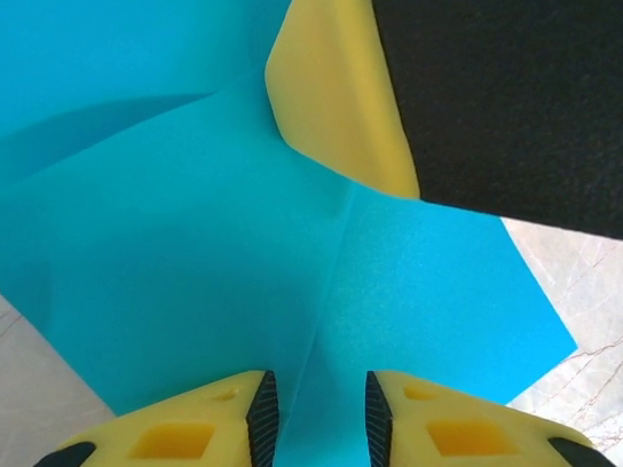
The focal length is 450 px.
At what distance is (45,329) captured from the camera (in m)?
0.077

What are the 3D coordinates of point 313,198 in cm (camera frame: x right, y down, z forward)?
(0.0, -0.7, 9.4)

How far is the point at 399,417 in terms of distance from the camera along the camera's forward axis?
7.0cm

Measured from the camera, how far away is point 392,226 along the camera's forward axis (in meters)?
0.102

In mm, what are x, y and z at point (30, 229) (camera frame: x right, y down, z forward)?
(-47, -1, 74)

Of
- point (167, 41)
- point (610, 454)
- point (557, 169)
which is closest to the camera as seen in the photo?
point (557, 169)

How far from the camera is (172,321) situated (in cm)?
8.5

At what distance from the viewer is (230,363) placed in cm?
9.1

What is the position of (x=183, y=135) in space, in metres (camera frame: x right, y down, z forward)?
(-0.023, -0.018, 0.082)

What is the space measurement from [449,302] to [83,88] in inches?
3.58

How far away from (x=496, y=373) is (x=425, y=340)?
0.027 metres

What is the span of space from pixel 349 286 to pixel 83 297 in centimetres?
5.3

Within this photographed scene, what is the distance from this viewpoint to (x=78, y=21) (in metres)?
0.074

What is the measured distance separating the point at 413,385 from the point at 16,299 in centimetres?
7.0

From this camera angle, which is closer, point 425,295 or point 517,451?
point 517,451

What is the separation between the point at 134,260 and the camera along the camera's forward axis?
0.081 meters

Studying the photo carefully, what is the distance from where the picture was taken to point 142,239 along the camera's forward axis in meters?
0.082

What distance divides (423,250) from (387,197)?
0.053 feet

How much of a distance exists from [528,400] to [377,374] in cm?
6.6

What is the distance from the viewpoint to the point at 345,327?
0.100 m

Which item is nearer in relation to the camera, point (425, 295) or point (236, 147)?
point (236, 147)

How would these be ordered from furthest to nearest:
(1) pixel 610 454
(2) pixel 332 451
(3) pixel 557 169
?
(1) pixel 610 454, (2) pixel 332 451, (3) pixel 557 169

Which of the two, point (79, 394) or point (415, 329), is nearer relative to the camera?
point (79, 394)
